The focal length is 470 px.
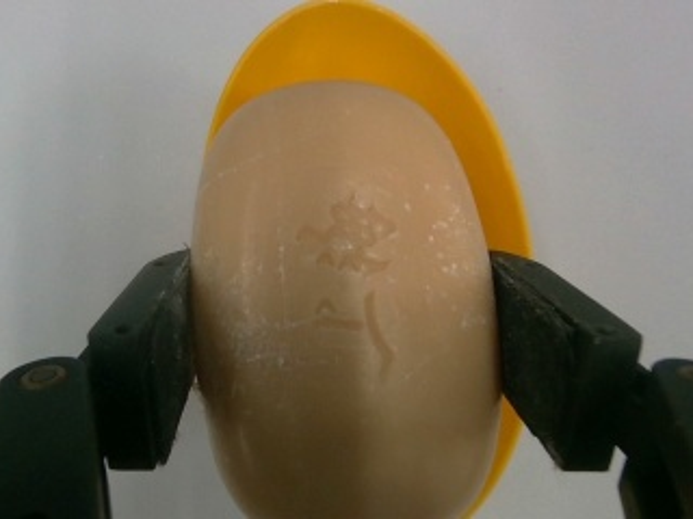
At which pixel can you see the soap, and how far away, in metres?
(343, 301), 0.077 metres

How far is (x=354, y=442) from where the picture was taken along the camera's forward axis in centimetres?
7.5

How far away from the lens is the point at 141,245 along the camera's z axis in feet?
0.509

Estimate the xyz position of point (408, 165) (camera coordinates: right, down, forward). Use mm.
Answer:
(11, -17, 86)

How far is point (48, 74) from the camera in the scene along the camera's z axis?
0.512 ft

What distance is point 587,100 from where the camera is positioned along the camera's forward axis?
174mm

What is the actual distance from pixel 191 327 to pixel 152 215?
8.4 centimetres

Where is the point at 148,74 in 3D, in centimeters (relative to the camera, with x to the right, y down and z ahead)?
(-7.0, -6.5, 15.9)

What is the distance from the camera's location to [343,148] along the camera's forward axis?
0.083m

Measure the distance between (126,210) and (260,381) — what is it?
4.19 inches

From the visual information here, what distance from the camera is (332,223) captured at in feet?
0.260

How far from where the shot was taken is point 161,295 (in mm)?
76

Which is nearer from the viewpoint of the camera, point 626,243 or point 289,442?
point 289,442

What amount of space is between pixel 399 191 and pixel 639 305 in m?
0.128

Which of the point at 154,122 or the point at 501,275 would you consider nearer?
the point at 501,275

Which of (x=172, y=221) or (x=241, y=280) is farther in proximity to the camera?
(x=172, y=221)

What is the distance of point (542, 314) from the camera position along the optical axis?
0.078 m
